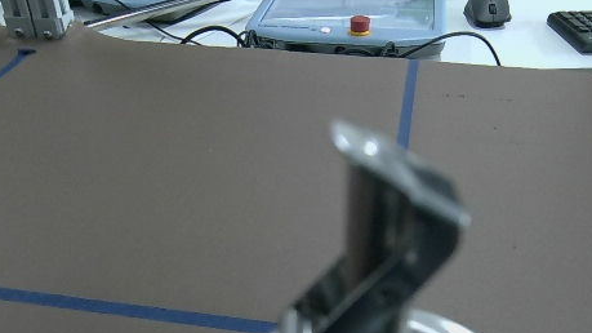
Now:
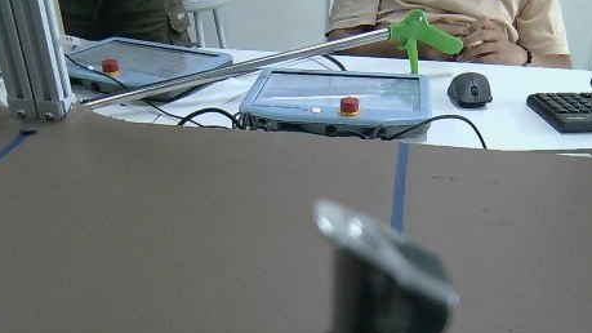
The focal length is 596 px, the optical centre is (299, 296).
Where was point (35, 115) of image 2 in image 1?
[33, 34]
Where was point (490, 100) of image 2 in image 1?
[509, 19]
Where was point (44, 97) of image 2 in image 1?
[42, 14]
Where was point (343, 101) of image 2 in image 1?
[353, 20]
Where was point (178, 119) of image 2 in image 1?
[181, 39]
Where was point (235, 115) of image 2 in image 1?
[240, 34]
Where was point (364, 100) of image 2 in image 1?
[376, 19]
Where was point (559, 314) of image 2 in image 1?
[565, 231]
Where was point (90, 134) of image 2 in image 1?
[90, 53]
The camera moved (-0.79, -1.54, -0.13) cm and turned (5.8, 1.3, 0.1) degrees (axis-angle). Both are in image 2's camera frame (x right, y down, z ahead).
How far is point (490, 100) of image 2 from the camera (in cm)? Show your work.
Match in image 1: (509, 19)
Lens distortion: small
Corrected for the turn = (509, 19) rotated by (-5.8, -1.3, -0.1) degrees = (485, 91)
Disparity in y = 91 − 100 = -9 px, too small to triangulate
Depth ≈ 102.6 cm
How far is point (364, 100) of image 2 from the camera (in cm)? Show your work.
Match in image 1: (376, 19)
Lens distortion: small
Corrected for the turn = (376, 19) rotated by (-5.8, -1.3, -0.1) degrees = (359, 90)
Disparity in y = 90 − 100 = -10 px
Pixels from centre = 90 − 296 = -206 px
Depth = (focal length × move down − pixels from centre × move ahead) / disparity = (596 × (-1.54) − (-206) × (-0.13)) / (-10) = (-917.84 − 26.78) / (-10) = -944.62 / (-10) = 94.5 cm
